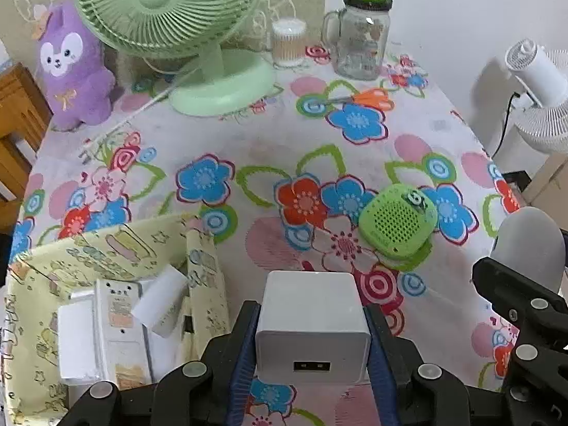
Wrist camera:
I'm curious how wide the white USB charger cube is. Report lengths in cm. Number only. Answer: 3.7
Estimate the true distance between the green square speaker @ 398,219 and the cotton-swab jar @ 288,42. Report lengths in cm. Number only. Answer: 33.6
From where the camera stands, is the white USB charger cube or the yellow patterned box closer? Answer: white USB charger cube
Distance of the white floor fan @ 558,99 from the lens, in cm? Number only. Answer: 51.0
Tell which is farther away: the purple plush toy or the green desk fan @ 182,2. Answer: purple plush toy
